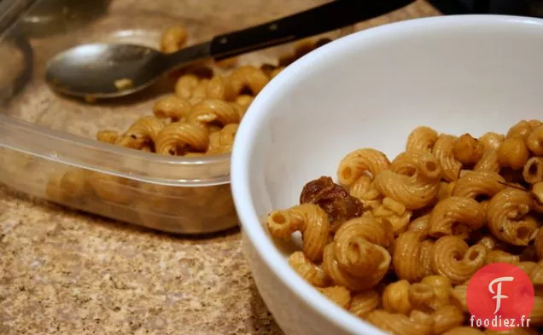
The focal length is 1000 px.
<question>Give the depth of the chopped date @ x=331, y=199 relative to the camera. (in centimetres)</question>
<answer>about 39.8 cm</answer>
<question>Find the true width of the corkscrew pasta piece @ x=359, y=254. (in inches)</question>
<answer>about 0.9 in</answer>
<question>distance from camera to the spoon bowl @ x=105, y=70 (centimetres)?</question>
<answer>about 56.9 cm</answer>
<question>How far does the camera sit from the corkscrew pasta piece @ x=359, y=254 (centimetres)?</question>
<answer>about 35.4 cm</answer>
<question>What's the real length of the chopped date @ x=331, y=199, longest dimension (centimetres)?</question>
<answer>about 2.5 cm</answer>
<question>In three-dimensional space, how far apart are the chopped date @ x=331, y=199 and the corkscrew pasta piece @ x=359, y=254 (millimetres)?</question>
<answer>about 48 mm</answer>
